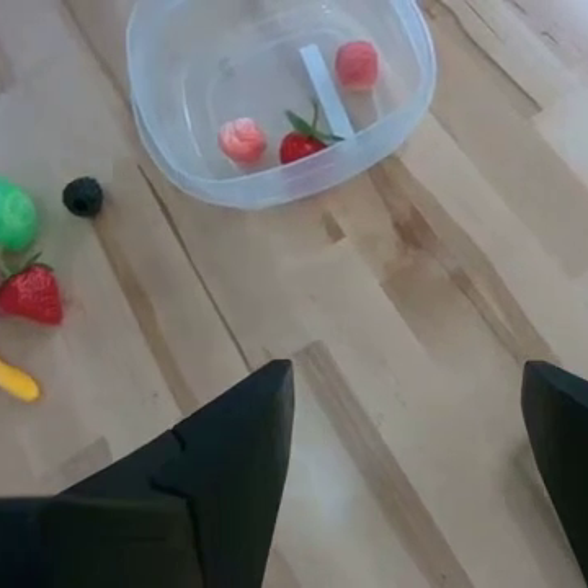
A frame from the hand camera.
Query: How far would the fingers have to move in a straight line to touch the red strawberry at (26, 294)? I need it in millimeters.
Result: roughly 282 mm
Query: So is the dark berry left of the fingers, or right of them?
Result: left
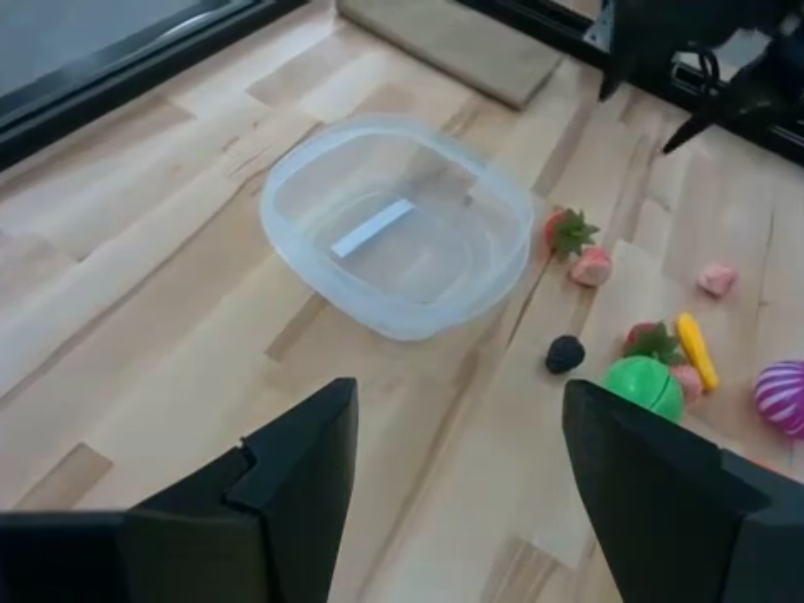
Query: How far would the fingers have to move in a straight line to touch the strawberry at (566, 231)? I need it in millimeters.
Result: roughly 347 mm
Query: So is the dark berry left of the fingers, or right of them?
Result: right
